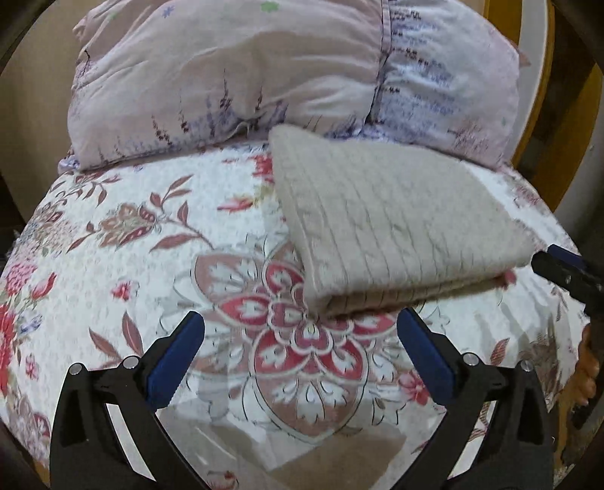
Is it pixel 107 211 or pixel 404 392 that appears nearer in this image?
pixel 404 392

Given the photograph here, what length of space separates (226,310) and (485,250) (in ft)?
0.668

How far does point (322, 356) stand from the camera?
129mm

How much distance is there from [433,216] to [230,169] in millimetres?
224

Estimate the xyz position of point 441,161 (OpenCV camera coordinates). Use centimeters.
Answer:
(17.5, -10.7, 24.0)

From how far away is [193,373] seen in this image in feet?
0.363

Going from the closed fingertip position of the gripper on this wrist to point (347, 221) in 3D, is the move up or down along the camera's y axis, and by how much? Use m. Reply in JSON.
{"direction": "up", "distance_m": 0.050}

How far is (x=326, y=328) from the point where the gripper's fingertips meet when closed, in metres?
0.025

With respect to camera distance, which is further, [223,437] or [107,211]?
[107,211]

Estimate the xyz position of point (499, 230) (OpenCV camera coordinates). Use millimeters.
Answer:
(195, -16, 168)

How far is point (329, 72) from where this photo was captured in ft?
0.853

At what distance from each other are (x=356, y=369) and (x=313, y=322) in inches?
1.59

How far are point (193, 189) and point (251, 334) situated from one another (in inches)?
6.95

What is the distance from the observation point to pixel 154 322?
13.3 centimetres

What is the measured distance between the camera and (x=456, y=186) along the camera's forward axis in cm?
19.9

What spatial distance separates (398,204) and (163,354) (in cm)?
16.7

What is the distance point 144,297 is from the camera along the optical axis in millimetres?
143

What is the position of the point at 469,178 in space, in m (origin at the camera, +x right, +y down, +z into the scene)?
(0.207, -0.084, 0.223)

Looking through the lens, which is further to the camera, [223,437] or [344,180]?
[344,180]

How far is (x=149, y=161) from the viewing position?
27.6 centimetres

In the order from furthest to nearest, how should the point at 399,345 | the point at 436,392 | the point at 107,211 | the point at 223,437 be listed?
1. the point at 107,211
2. the point at 399,345
3. the point at 223,437
4. the point at 436,392

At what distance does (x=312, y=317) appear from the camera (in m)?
0.144

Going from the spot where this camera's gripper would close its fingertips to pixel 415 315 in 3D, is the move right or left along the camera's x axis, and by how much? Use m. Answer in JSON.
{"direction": "right", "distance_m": 0.053}

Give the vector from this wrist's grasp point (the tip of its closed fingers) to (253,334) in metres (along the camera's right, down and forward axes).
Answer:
(-0.028, 0.019, 0.003)

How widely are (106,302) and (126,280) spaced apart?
2.6 centimetres

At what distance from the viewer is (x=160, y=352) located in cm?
7.0

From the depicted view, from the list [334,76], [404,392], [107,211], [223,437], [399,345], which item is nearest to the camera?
[223,437]
